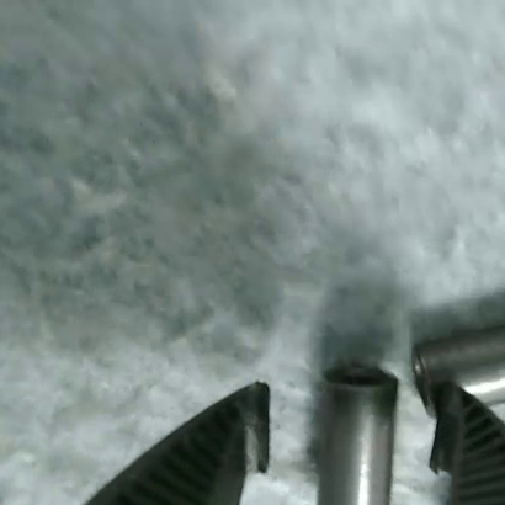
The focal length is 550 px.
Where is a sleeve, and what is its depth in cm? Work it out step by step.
Position in the image: (355, 450)
Edges: (318, 447), (393, 452)
Size in the image = sqrt((393 - 318)^2 + (452 - 447)^2) = 75 px
Real size: about 1.5 cm
Depth = focal length * real size / size in the image = 550 * 1.5 / 75 = 11.0 cm
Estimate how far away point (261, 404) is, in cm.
11.2
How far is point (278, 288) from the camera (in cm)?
11.5
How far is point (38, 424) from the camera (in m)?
0.119
